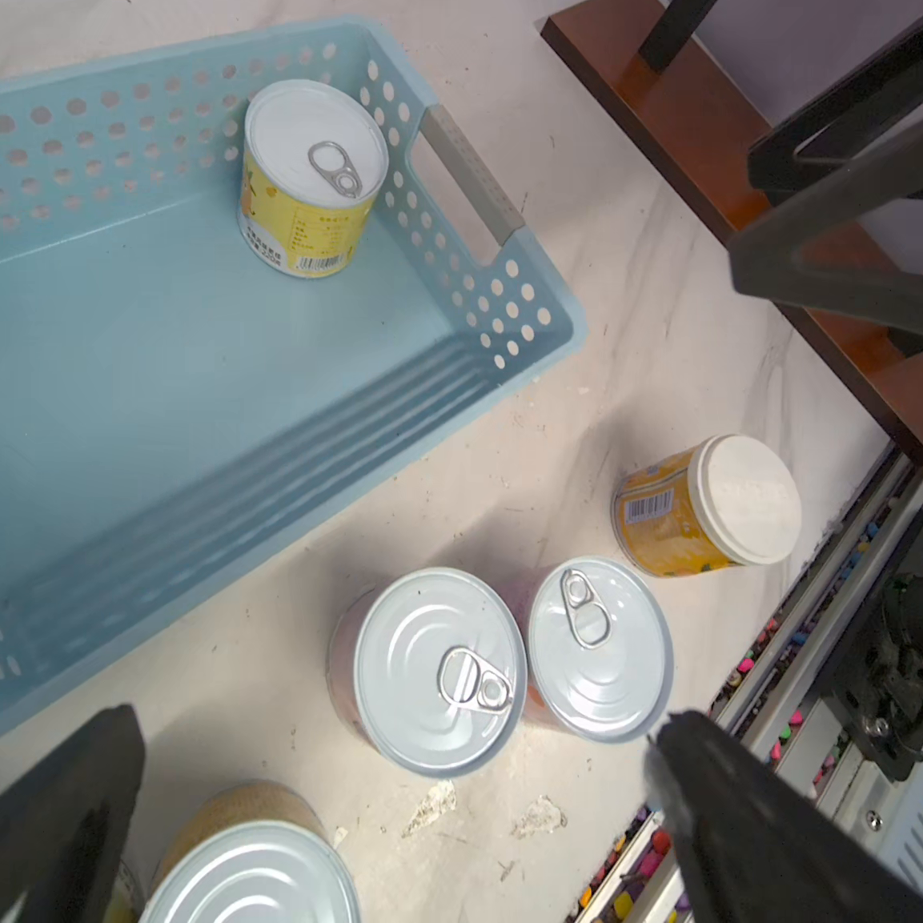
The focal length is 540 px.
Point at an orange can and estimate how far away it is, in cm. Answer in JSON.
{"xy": [710, 511], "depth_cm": 27.3}
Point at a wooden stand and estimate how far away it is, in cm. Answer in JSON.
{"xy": [684, 114], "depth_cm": 48.2}
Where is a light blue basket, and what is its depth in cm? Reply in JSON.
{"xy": [54, 411], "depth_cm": 26.1}
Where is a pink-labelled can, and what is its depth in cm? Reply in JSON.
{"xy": [587, 614], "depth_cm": 24.9}
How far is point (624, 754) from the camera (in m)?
0.295
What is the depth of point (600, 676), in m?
0.240
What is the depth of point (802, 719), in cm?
33.8
